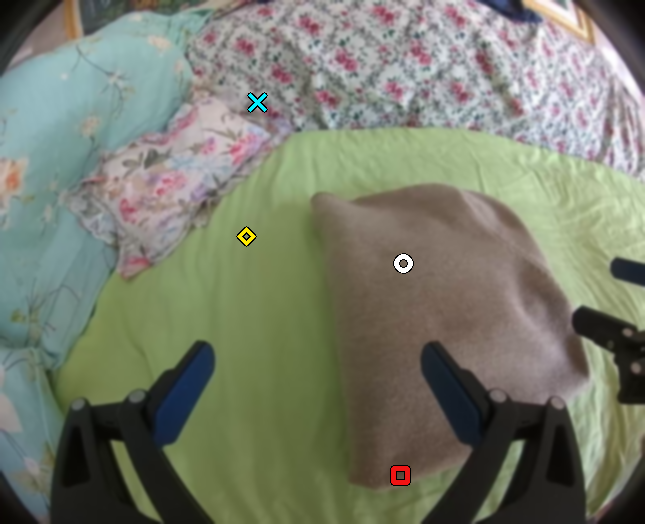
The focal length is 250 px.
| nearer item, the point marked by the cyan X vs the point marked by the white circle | The point marked by the white circle |
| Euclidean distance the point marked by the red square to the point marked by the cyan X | 660 millimeters |
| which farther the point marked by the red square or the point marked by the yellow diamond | The point marked by the yellow diamond |
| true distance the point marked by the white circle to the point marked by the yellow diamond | 235 millimeters |
